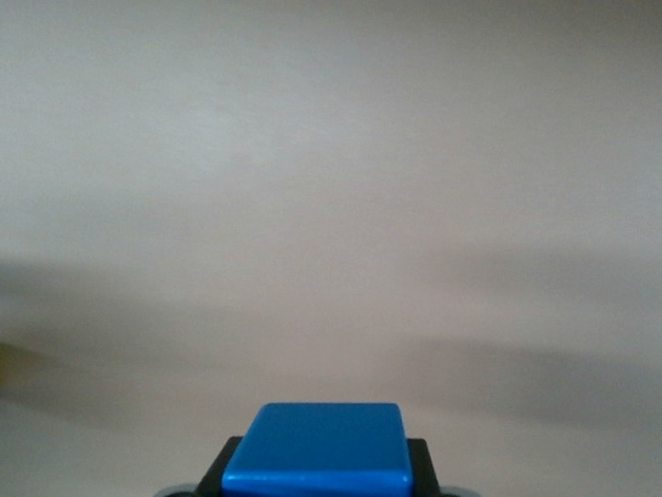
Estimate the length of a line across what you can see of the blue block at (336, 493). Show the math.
True size: about 4.8 cm
Edge pixels: (224, 493), (412, 493)
Size in pixels = 412 - 224 = 188 px
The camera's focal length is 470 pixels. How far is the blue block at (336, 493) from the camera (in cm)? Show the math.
Distance = focal length * true size / size in pixels = 470 * 4.8 / 188 = 12.0 cm
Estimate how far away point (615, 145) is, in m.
0.317
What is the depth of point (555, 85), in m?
0.314
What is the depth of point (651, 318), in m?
0.339
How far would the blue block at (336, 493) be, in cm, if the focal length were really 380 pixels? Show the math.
Distance = focal length * true size / size in pixels = 380 * 4.8 / 188 = 9.7 cm
